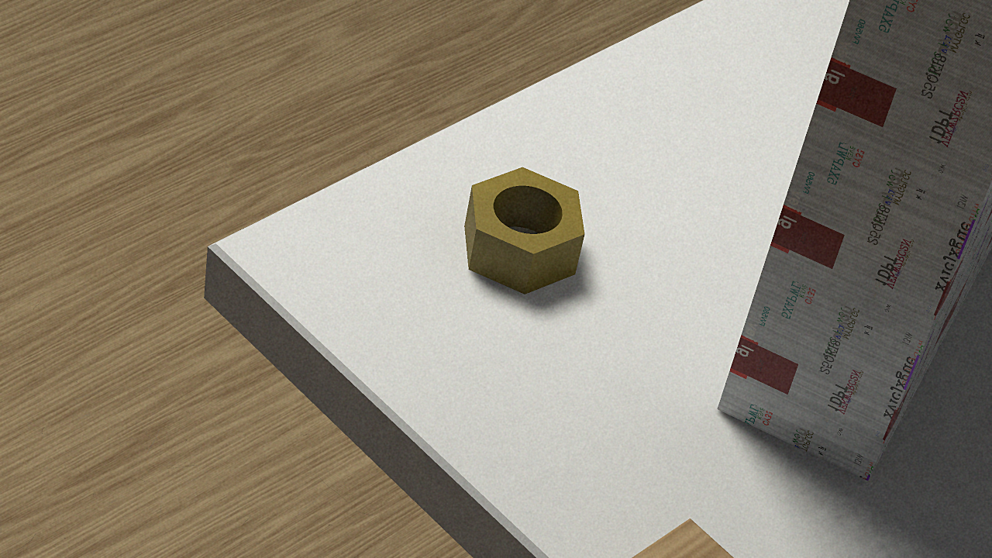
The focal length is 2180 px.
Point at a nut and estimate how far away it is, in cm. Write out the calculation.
Location: (516, 249)
Edge pixels: (466, 217), (581, 244)
Span in pixels = √((581 - 466)² + (244 - 217)²) = 118 px
Real span ≈ 4.2 cm
Distance from the camera = focal length · real span / span in pixels = 2180 · 4.2 / 118 = 77.6 cm
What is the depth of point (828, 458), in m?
0.730
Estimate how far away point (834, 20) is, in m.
0.907
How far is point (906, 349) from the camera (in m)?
0.685
